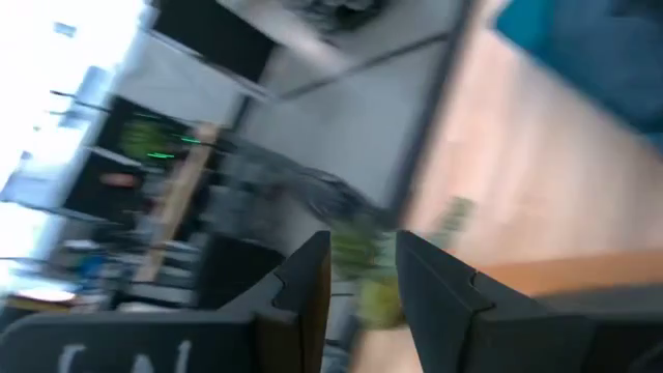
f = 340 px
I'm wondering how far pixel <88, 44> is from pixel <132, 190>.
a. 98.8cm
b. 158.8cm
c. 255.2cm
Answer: b.
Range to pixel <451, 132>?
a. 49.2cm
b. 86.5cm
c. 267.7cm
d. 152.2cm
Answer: a.
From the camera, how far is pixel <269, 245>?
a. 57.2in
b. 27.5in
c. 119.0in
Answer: c.
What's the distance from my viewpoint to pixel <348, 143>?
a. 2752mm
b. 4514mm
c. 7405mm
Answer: a.
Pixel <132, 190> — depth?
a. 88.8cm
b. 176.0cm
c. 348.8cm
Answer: c.
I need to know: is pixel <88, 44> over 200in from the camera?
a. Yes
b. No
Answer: b.
